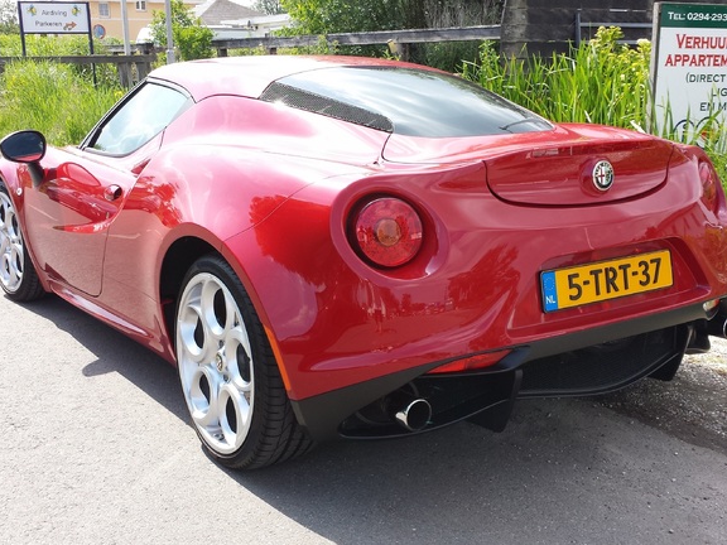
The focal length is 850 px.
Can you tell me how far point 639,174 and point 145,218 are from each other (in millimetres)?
1776

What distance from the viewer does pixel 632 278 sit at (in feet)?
8.98

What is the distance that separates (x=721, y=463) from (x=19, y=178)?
3.65 m

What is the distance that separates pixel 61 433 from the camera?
10.8 feet

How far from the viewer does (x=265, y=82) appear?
3.34m

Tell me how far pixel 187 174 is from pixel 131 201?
0.41 m

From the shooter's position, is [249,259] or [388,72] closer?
[249,259]

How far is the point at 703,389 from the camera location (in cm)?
357

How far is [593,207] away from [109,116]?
2562mm

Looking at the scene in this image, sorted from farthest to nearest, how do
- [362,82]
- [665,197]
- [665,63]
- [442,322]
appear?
[665,63] > [362,82] > [665,197] > [442,322]

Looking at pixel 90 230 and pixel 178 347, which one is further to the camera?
pixel 90 230

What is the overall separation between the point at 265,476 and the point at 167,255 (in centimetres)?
87

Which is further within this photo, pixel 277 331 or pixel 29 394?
pixel 29 394

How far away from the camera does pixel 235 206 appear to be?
272cm

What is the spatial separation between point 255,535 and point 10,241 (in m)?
3.01

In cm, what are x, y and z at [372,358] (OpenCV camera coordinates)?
(3, 24, 238)

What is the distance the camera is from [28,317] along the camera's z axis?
187 inches

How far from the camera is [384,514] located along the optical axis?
8.74 ft

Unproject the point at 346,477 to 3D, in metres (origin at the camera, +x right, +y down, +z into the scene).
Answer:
(-0.06, 0.70, 2.91)

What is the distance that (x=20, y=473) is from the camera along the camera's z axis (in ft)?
9.79

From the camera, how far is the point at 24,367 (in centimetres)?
401

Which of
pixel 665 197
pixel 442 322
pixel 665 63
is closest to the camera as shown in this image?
pixel 442 322

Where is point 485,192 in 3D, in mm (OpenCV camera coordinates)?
(358, -236, 2505)
